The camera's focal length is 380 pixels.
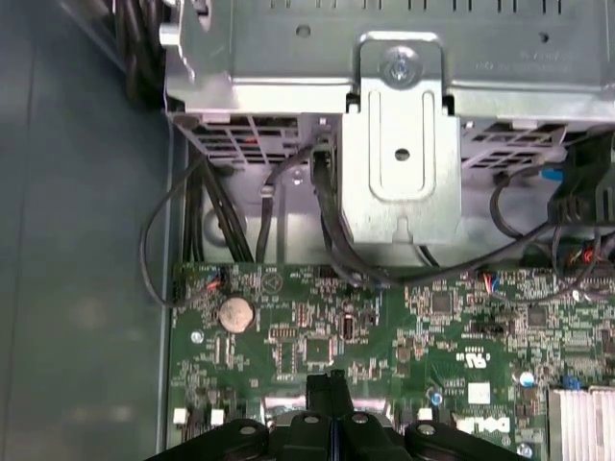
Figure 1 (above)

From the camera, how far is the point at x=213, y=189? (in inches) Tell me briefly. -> Close to 9.4 inches.
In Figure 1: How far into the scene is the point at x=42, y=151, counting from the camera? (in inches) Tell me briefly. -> Around 4.8 inches.
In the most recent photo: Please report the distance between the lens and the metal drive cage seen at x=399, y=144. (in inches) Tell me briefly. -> Roughly 6.0 inches from the viewpoint.
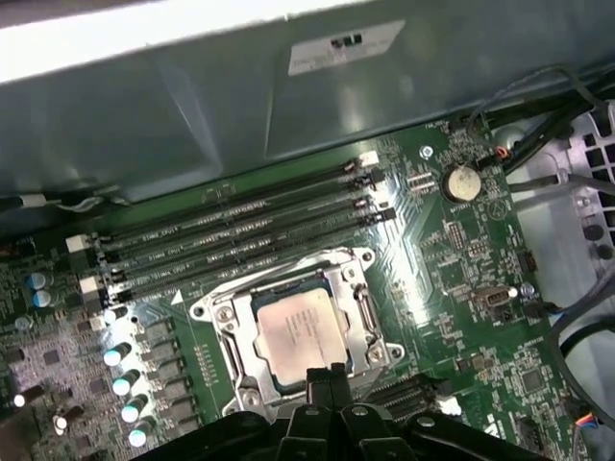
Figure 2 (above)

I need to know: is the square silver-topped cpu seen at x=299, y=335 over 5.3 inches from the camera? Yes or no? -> yes
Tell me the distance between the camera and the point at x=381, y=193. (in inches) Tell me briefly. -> Looks like 8.2 inches.
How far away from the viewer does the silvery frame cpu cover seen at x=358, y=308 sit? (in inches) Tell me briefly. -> 8.0 inches from the camera.
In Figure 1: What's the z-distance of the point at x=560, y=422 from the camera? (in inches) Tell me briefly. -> Roughly 8.5 inches.
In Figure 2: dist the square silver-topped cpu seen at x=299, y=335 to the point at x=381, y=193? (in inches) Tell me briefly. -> They're about 3.4 inches apart.
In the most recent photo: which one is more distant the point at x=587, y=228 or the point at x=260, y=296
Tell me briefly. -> The more distant is the point at x=587, y=228.
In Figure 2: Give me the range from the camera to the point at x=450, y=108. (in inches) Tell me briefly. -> Depth: 8.4 inches.
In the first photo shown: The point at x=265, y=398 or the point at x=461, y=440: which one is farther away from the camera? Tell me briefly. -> The point at x=265, y=398 is deeper.
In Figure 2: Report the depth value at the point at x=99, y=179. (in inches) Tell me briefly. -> Roughly 6.1 inches from the viewpoint.
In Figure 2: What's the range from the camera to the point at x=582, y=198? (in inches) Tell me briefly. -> It's 9.6 inches away.
